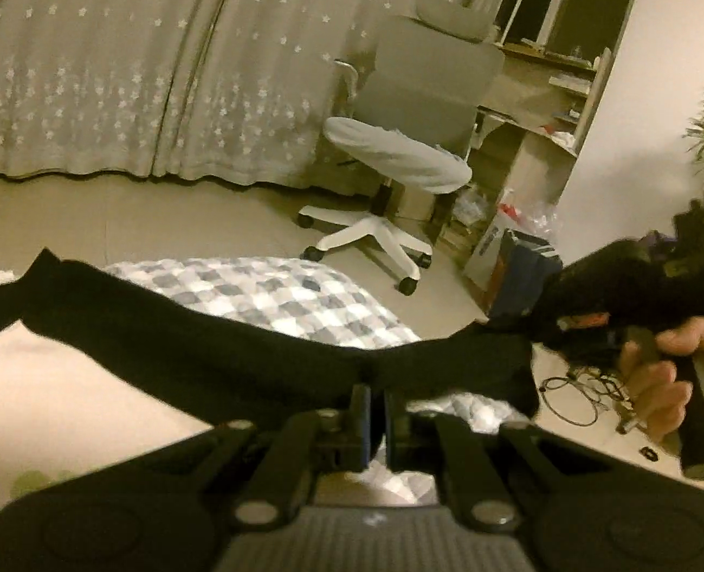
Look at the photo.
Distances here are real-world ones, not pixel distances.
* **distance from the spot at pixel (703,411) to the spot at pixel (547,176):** 1.8 metres
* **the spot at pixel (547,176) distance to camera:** 1.7 metres
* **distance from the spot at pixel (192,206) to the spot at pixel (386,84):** 0.9 metres
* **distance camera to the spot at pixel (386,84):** 1.4 metres
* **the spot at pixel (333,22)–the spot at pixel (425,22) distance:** 0.4 metres
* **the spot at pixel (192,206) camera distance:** 1.4 metres
